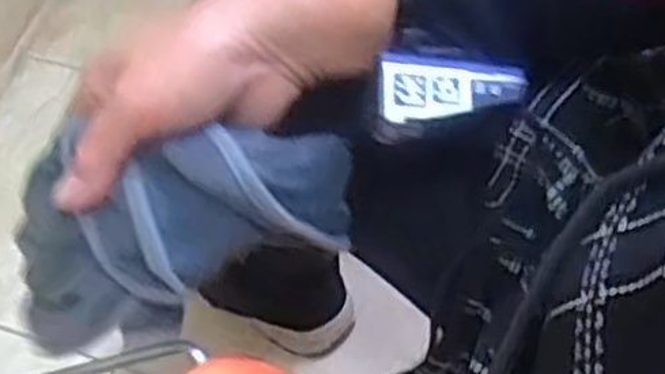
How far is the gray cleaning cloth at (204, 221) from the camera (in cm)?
42.4
